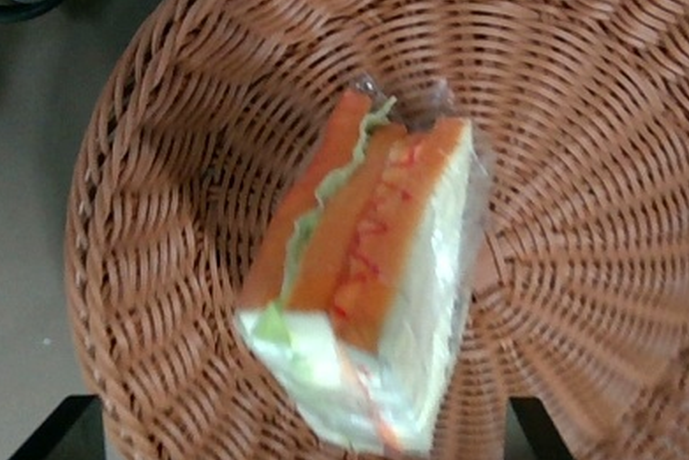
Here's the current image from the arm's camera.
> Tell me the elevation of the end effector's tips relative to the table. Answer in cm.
~13.8 centimetres
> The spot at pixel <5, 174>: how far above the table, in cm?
~0.0 centimetres
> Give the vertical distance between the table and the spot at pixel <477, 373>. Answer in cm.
~1.7 centimetres
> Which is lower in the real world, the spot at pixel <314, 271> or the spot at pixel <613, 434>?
the spot at pixel <613, 434>
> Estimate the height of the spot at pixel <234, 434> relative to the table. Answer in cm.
~2.6 centimetres
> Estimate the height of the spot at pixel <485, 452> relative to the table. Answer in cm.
~1.7 centimetres
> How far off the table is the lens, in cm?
~28.9 centimetres
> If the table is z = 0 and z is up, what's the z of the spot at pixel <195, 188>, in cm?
~1.8 centimetres
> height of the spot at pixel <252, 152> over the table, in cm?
~1.5 centimetres
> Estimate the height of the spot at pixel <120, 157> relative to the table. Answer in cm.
~5.6 centimetres
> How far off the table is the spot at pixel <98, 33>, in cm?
~0.0 centimetres
